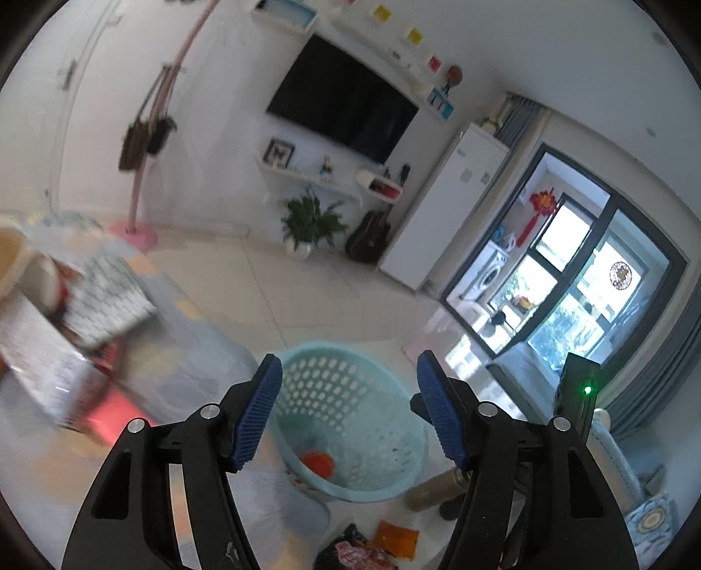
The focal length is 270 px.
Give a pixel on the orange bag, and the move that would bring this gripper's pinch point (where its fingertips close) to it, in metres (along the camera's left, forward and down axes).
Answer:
[317, 461], offset (0.060, 0.292, 0.283)

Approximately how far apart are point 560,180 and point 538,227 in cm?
80.7

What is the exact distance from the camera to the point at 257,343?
46.74 inches

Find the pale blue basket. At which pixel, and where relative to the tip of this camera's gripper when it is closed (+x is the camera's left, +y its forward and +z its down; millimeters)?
(350, 421), offset (-2, 360, 226)

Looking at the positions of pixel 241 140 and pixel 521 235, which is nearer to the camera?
pixel 241 140

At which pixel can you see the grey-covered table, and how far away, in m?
(184, 350), 0.208 m

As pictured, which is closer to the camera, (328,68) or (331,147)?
(328,68)

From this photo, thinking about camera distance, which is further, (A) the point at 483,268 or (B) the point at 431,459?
(A) the point at 483,268

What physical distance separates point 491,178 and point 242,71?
2.090 metres

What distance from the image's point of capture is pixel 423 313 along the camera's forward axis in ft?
7.770

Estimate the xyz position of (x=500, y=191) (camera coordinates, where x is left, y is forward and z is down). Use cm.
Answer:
(-147.1, 220.8, -95.8)

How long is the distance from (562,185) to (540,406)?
3252 millimetres

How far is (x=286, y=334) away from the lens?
4.384 feet

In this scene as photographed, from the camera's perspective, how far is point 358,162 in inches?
76.29

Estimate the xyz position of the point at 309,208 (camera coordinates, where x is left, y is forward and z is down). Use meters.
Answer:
(0.271, 1.732, -0.545)

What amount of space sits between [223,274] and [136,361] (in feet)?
4.518

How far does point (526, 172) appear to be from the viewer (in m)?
2.134

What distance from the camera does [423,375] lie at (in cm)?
10.9

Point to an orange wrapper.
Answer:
(396,532)

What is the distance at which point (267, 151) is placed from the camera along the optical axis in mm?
1524

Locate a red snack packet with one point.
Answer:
(355, 552)

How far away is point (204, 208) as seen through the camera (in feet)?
5.112
